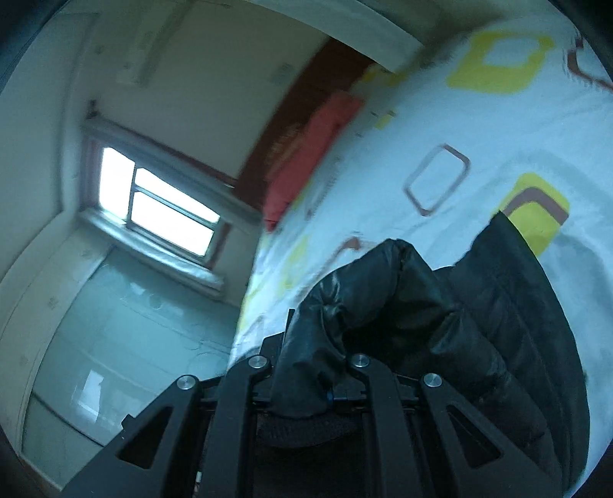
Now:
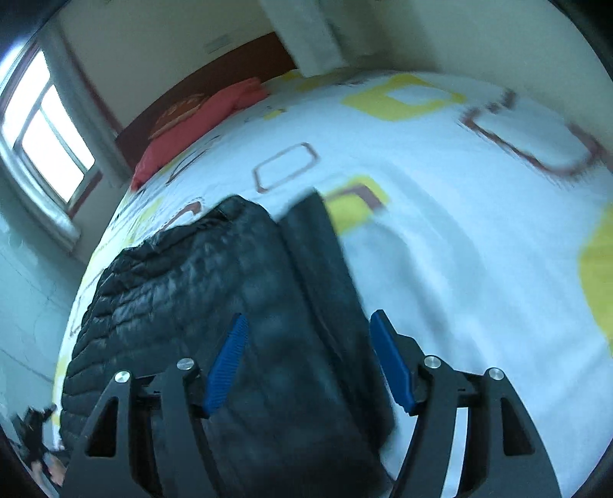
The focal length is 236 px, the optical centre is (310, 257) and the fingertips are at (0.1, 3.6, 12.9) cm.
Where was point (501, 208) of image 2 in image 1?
out of view
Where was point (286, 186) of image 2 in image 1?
[452, 202]
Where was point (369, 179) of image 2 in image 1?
[536, 178]
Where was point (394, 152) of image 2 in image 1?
[539, 134]
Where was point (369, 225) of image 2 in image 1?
[558, 240]
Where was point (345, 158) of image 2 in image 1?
[495, 154]
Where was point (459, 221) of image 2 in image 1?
out of view
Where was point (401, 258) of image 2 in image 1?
[597, 276]
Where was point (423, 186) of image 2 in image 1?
[591, 176]
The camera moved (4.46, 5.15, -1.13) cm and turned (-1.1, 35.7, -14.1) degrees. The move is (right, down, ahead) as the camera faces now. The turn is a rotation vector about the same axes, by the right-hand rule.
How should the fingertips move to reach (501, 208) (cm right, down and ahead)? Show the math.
In image 1: out of view, so can't triangulate
Depth by eye ≈ 16.4 cm
Right of the camera ≈ 18.1 cm
Down from the camera ≈ -4.6 cm
From the fingertips = (right, down, depth) - fingertips = (18.1, -4.6, 16.4) - (0.1, 3.6, 12.9) = (18.0, -8.2, 3.5) cm
Between the fingers? no
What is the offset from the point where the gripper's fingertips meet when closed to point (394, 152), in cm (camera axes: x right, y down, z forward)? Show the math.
In image 1: (539, 134)
Lens distortion: large, but it has little effect on this depth
Corrected for the turn = (539, 134) rotated by (1.1, -35.7, 14.1) degrees = (362, 193)
Parallax in y = 193 - 152 = 41 px
Pixels from centre = 193 - 257 = -64 px
Depth = (focal length × move down - pixels from centre × move ahead) / parallax = (236 × 5.15 - (-64) × (-1.13)) / 41 = (1215.4 - 72.32) / 41 = 1143.08 / 41 = 27.9 cm
Right of the camera ≈ 11.4 cm
Down from the camera ≈ -14.0 cm
From the fingertips = (right, down, depth) - fingertips = (11.4, -14.0, 27.9) - (0.1, 3.6, 12.9) = (11.3, -17.6, 15.0) cm
Between the fingers? no
